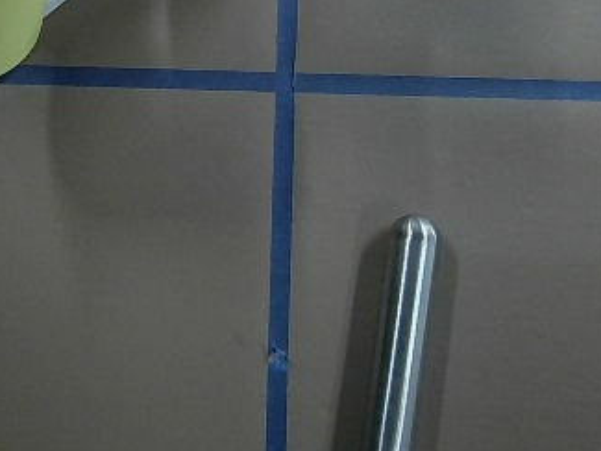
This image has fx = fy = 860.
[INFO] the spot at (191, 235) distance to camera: 419 mm
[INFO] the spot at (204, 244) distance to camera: 420 mm
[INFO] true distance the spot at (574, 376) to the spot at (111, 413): 224 mm
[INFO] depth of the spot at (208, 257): 420 mm
